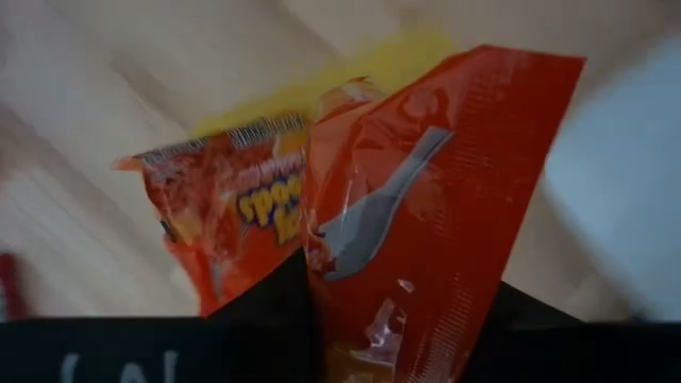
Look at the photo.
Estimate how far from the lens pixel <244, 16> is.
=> 28.6 centimetres
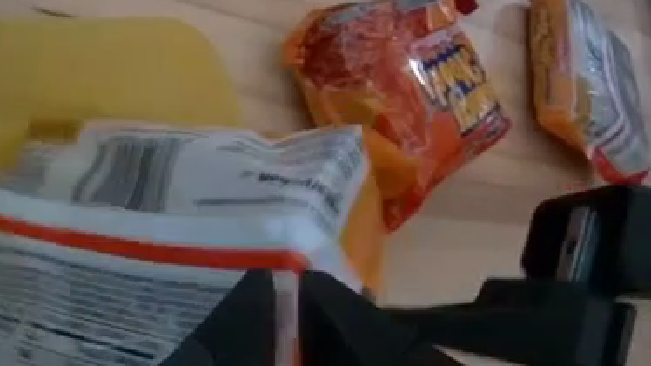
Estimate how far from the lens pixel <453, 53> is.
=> 33.6 centimetres
